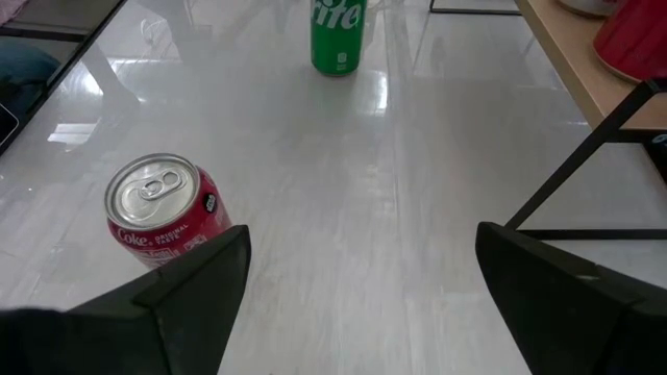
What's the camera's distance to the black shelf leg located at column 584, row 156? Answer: 9.0 in.
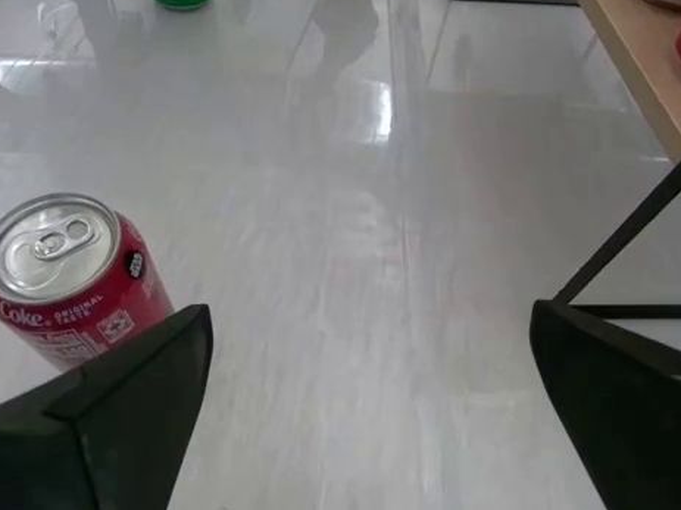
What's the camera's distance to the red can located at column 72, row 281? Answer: 7.3 in.
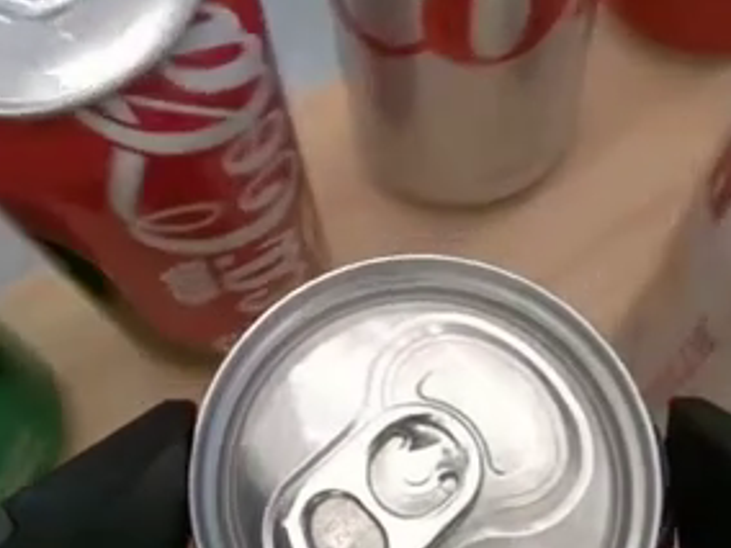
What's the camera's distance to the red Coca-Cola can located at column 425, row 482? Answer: 3.6 in.
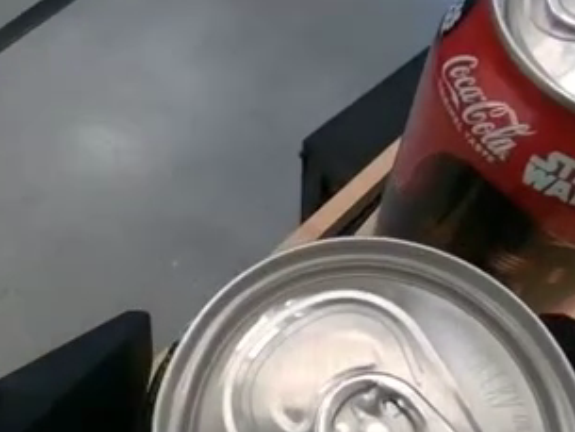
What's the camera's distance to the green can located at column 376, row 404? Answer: 2.8 in.
